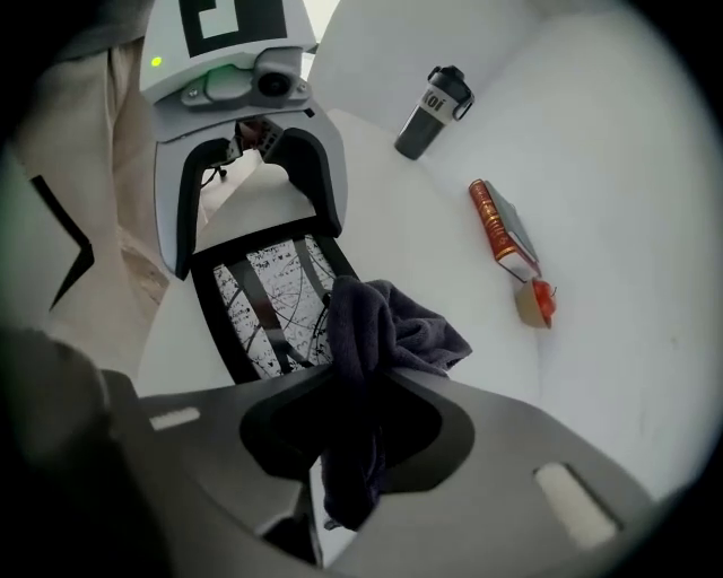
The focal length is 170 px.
Measured from the camera, the dark cloth at column 389, row 327 is 12 cm away.
The depth of pixel column 377, row 297 is 12 cm.
The camera is separated from pixel column 333, row 369 by 10 cm.
With pixel column 268, row 271 set to zero depth, pixel column 376, row 192 sits at 11 cm.
The distance between the lens and pixel column 237, row 273 is 11 cm.
